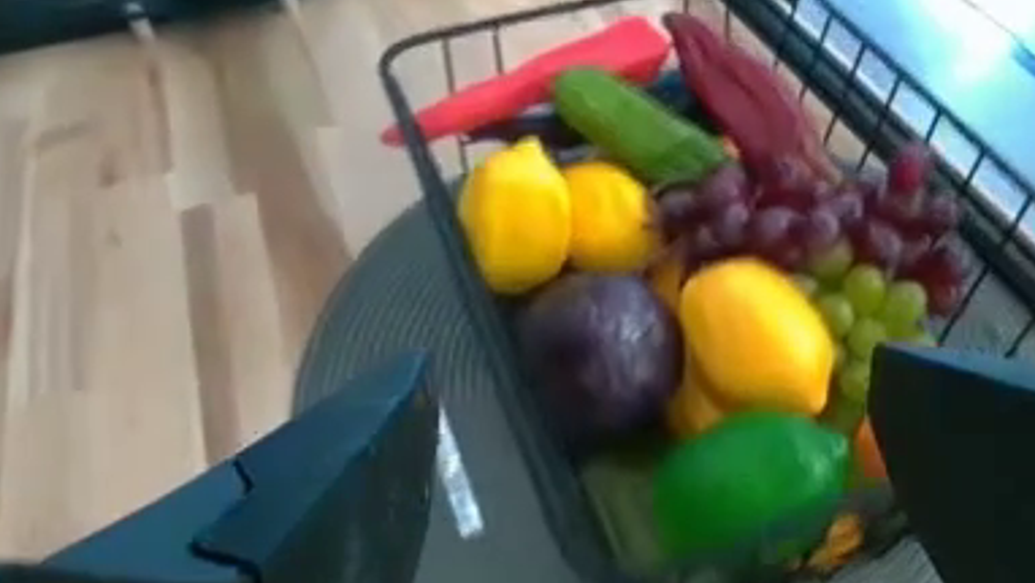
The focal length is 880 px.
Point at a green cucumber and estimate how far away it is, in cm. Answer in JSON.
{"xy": [665, 150], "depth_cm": 41.6}
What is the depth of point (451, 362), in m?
0.44
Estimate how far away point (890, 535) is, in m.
0.37
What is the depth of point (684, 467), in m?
0.31
